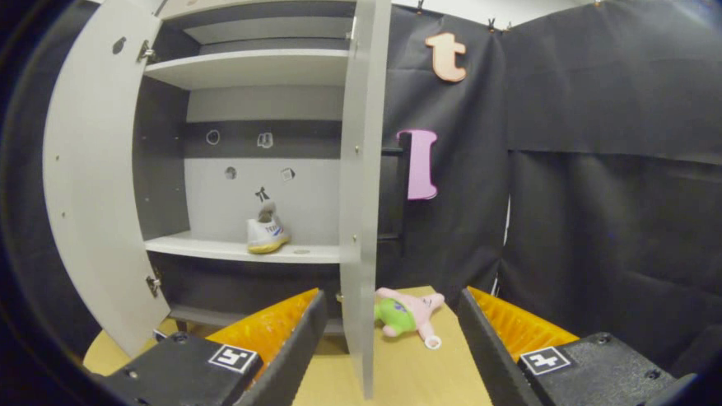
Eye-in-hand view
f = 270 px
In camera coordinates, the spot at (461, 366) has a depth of 56.7 cm.
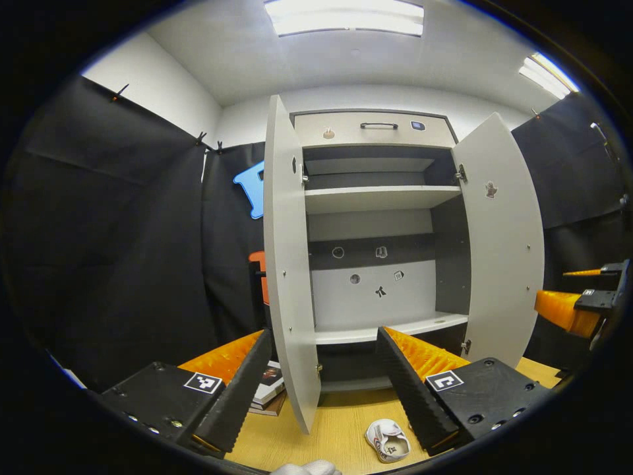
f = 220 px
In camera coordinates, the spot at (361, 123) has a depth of 58.9 cm.
